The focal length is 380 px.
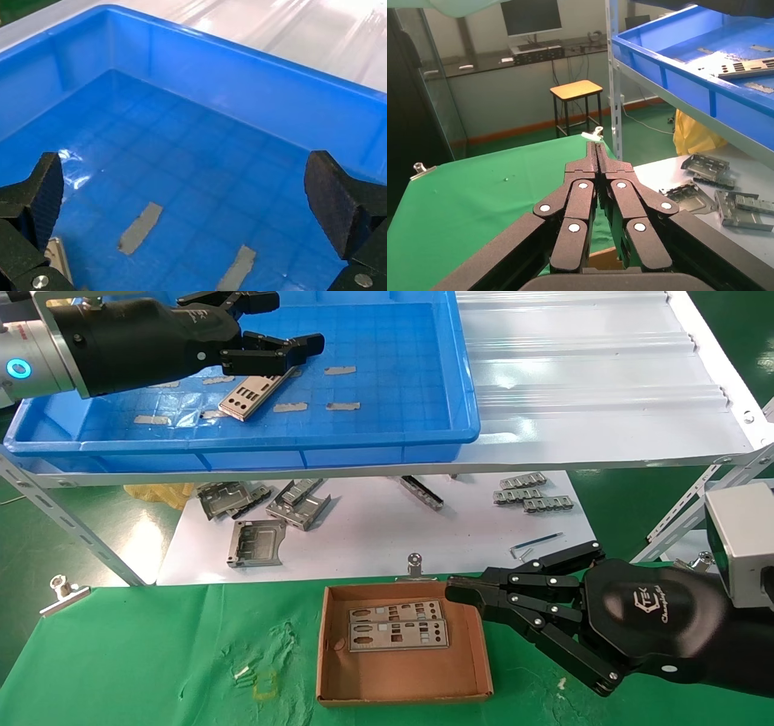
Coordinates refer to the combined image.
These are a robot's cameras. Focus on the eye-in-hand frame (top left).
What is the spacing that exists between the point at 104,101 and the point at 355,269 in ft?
1.074

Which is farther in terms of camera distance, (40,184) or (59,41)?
(59,41)

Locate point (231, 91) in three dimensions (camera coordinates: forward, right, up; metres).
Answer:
(0.366, 0.035, 0.051)

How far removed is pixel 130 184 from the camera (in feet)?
1.000

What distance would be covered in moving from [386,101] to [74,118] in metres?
0.266

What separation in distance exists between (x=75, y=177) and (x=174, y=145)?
0.091m

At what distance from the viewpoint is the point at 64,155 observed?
32.3 centimetres

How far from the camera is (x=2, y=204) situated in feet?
0.373

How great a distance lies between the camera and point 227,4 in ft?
1.943

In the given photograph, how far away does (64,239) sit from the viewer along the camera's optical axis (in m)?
0.263

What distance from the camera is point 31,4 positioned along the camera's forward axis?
2.589 metres

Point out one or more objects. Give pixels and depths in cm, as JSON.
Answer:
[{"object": "tray floor", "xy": [275, 187], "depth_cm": 31.5}]

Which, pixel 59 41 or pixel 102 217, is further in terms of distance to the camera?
pixel 59 41

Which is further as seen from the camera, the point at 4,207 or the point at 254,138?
the point at 254,138

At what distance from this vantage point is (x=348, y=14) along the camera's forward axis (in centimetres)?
58.3

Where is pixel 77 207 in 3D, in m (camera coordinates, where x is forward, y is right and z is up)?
(0.284, -0.088, -0.047)

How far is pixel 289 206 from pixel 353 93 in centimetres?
10.0

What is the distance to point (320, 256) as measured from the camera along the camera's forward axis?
0.271 meters
